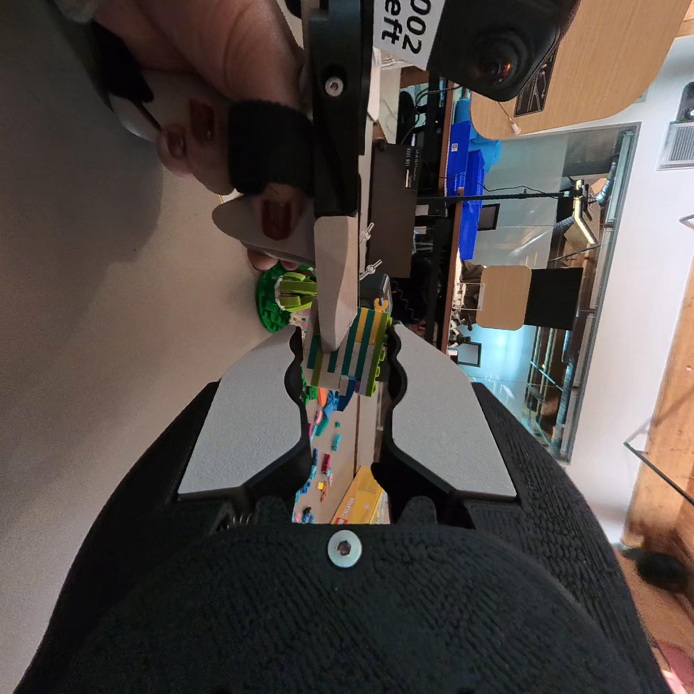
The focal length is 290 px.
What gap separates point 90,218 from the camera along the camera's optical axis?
127 millimetres

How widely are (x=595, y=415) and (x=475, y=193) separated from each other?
3.12m

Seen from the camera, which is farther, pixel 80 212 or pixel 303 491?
pixel 303 491

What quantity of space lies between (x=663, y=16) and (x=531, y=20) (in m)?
0.47

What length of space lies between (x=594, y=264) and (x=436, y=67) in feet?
13.87

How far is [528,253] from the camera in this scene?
11.138 ft

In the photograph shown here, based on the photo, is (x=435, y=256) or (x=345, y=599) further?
(x=435, y=256)

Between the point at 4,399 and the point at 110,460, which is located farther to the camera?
the point at 110,460

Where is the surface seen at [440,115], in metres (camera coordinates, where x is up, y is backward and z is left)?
(1.271, -1.596, -0.514)

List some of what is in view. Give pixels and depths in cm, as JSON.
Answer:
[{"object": "yellow box", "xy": [360, 499], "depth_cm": 53.8}, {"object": "green round build", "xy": [278, 300], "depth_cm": 23.7}]

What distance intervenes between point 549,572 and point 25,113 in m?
0.20

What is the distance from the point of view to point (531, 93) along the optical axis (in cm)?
39.9

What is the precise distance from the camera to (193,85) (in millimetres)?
116

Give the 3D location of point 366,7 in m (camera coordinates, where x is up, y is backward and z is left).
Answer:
(0.111, -0.095, -0.006)

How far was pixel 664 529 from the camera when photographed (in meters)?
3.26

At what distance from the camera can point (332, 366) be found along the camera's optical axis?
0.13 metres

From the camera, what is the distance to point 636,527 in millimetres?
3364

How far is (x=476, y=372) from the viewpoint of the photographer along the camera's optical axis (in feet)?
12.41
